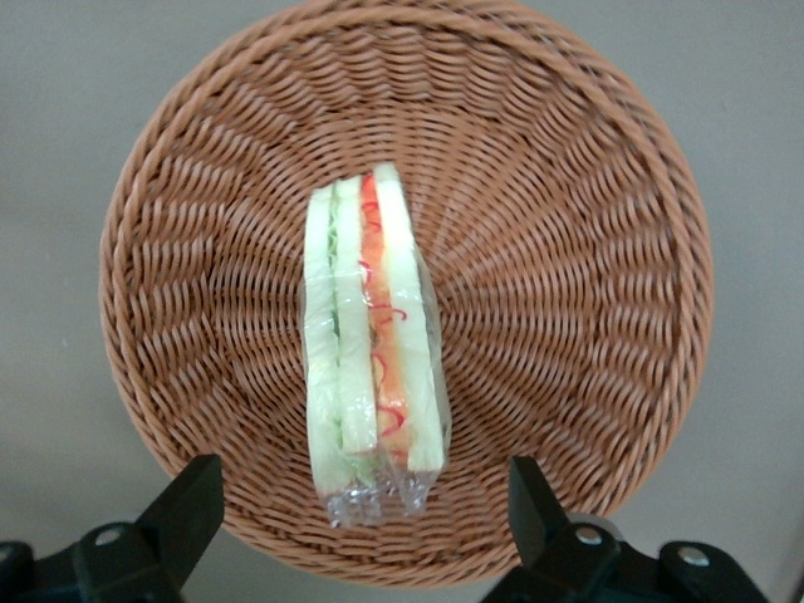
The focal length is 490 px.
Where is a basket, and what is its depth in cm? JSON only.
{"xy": [565, 251], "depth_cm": 26.3}
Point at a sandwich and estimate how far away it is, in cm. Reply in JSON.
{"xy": [372, 339], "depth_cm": 18.9}
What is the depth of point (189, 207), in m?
0.25
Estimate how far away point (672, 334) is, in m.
0.23
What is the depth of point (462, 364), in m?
0.28
